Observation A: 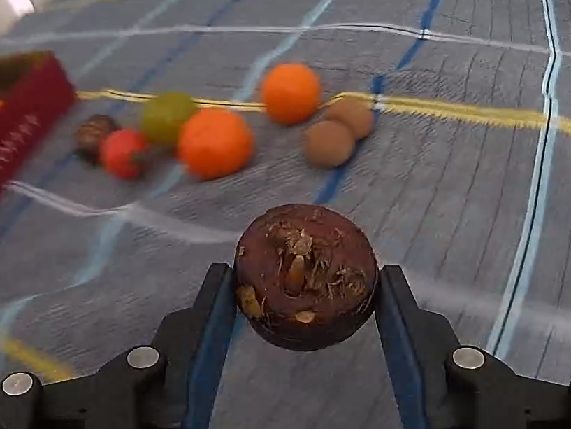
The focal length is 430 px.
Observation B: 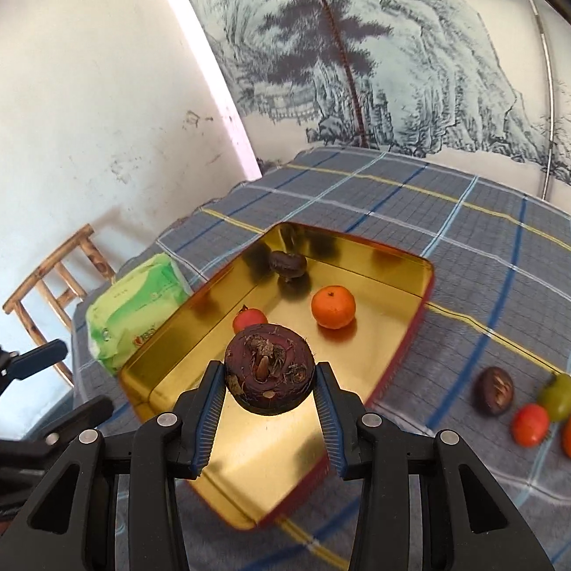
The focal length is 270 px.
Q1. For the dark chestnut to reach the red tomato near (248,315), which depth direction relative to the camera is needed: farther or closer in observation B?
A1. farther

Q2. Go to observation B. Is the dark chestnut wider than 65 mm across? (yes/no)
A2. no

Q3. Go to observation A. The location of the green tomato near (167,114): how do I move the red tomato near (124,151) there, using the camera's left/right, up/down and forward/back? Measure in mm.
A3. right 25 mm; up 23 mm; forward 8 mm

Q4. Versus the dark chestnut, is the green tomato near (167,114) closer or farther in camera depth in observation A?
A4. farther

